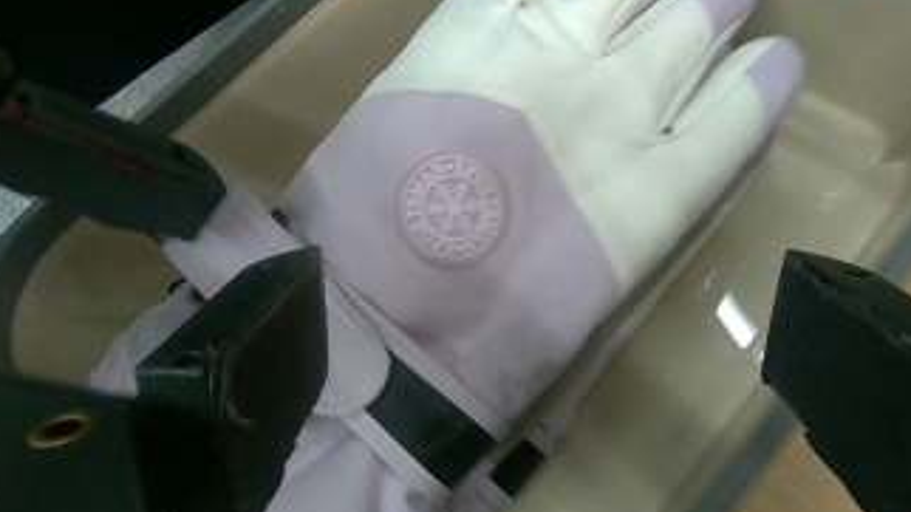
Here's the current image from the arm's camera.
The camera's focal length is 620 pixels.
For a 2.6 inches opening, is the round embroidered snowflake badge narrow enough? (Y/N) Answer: Y
